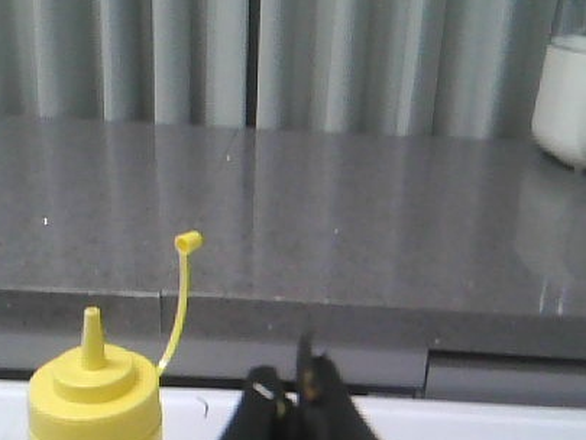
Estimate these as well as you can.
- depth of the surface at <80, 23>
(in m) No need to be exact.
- 1.18m.
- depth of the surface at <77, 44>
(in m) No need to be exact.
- 1.19m.
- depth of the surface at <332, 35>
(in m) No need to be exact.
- 1.15m.
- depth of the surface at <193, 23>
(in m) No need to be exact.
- 1.18m.
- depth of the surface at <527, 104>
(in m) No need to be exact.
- 1.20m.
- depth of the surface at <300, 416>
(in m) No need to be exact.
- 0.10m.
